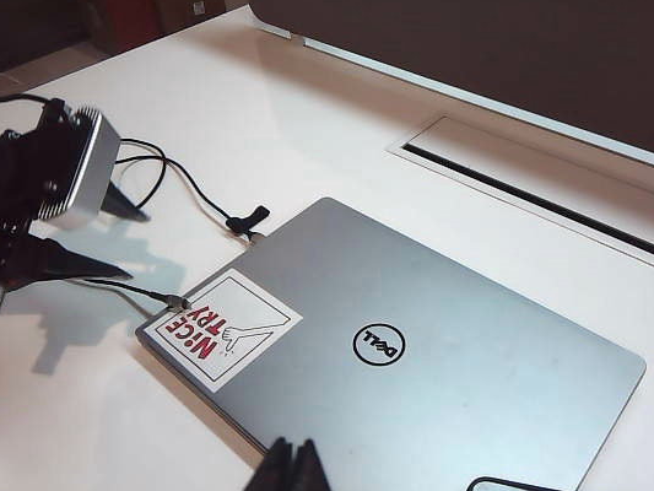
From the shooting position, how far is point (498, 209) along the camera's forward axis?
57.0 centimetres

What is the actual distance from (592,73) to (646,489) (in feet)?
1.369

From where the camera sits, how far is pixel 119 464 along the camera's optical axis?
39.1 centimetres

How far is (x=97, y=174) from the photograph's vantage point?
13.29 inches

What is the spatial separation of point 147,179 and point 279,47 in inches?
14.72

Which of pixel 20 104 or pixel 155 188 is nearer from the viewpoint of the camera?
pixel 155 188

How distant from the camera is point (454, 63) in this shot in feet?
2.299

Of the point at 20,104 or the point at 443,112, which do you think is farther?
the point at 20,104

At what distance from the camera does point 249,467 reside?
0.383 metres

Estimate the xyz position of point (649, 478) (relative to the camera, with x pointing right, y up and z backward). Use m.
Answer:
(0.211, -0.152, -0.359)

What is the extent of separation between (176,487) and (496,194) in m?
0.413

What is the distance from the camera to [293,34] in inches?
35.12

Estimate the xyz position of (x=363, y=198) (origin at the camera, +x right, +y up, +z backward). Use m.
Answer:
(0.040, 0.051, -0.597)

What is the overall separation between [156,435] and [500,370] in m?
0.252

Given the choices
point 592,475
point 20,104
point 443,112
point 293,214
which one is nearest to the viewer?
point 592,475

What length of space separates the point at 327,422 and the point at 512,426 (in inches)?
4.92

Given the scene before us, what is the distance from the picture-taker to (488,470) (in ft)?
1.150

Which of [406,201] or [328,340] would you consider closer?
[328,340]

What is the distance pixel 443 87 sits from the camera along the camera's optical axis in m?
0.751

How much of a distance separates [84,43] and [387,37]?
267.1cm

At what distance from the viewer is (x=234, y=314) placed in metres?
0.459

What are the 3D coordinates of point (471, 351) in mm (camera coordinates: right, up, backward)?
(109, -80, -417)

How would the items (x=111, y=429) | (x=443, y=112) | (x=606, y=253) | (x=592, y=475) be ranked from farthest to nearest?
1. (x=443, y=112)
2. (x=606, y=253)
3. (x=111, y=429)
4. (x=592, y=475)
